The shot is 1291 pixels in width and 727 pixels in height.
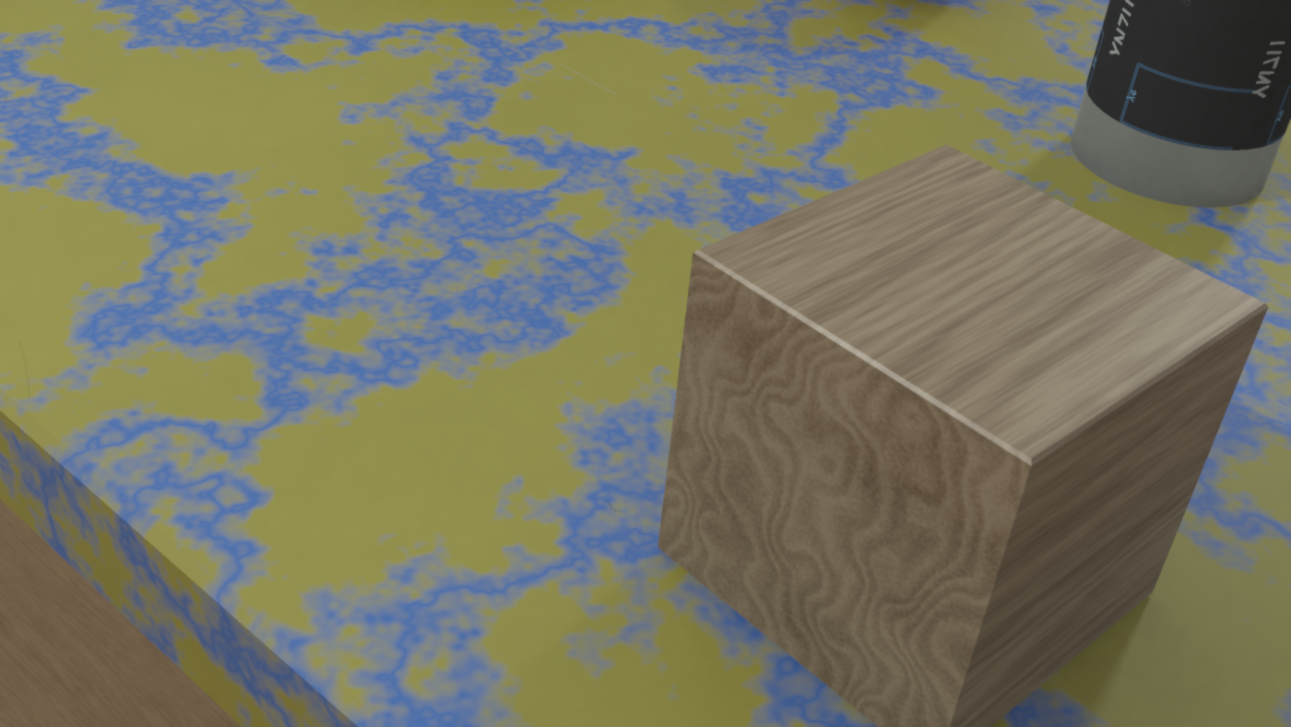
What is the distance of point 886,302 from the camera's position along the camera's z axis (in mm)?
188

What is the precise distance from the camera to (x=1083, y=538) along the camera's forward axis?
0.623ft

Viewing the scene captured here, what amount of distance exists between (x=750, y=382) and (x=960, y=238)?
0.04 m

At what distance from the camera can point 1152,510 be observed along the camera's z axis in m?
0.21

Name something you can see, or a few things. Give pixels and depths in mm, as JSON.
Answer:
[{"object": "cube", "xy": [941, 432], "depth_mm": 172}]

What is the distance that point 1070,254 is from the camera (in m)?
0.20

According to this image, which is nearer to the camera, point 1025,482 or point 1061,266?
point 1025,482

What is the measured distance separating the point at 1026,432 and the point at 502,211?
16.4 centimetres

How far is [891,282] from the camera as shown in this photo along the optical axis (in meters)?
0.19

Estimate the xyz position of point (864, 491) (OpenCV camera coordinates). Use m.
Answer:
(0.028, 0.017, 0.186)

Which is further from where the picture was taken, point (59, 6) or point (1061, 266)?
point (59, 6)

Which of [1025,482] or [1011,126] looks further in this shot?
[1011,126]

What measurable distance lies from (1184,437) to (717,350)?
66 millimetres

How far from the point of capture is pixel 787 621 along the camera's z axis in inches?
8.21

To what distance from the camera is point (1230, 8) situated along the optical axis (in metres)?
0.31

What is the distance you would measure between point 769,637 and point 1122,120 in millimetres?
180

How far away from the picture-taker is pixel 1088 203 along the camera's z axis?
33.3 cm

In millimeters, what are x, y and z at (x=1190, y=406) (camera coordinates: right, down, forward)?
(73, 6, 194)
